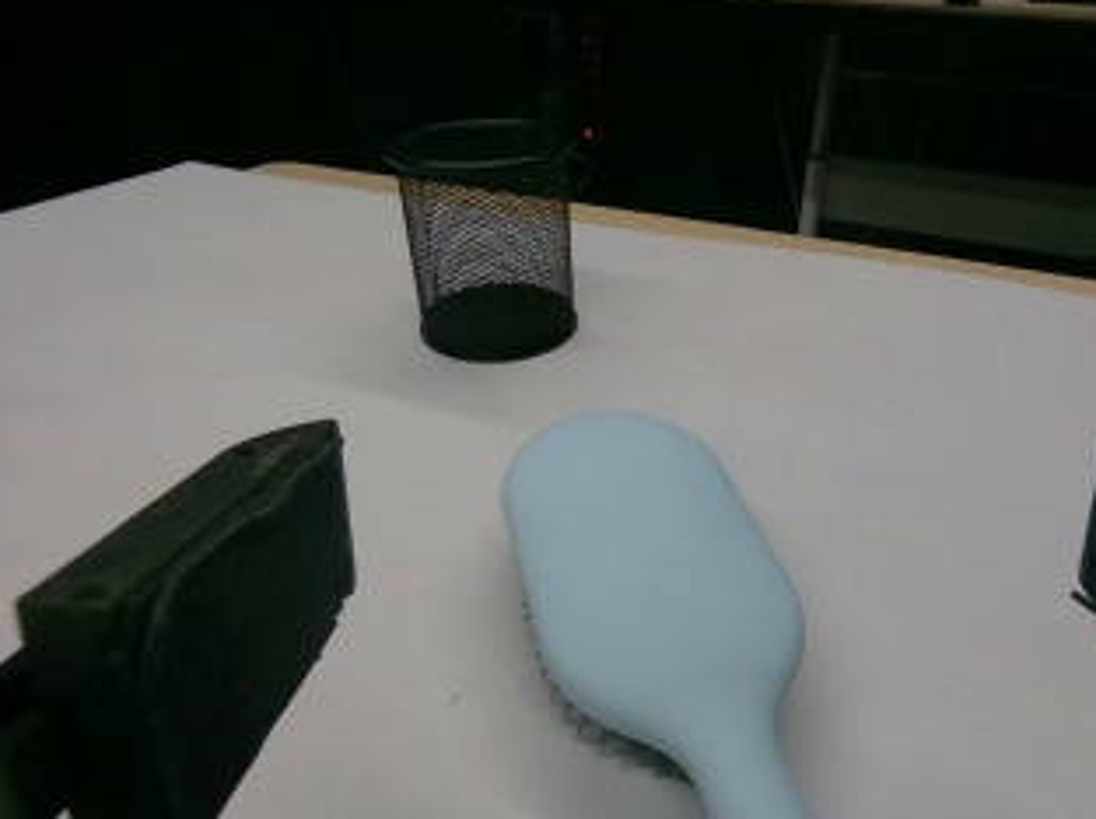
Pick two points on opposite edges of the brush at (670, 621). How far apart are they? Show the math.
True size ≈ 6.9 cm
Opposite edges: (537, 650), (797, 594)
Apparent size = √((797 - 537)² + (650 - 594)²) = 266 px
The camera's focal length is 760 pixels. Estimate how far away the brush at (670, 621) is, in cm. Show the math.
Depth = focal length × true size / apparent size = 760 × 6.9 / 266 = 19.7 cm
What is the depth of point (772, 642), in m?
0.189
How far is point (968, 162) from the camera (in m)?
1.829
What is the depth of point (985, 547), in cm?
27.1
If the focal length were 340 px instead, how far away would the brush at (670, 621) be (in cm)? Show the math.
Depth = focal length × true size / apparent size = 340 × 6.9 / 266 = 8.8 cm
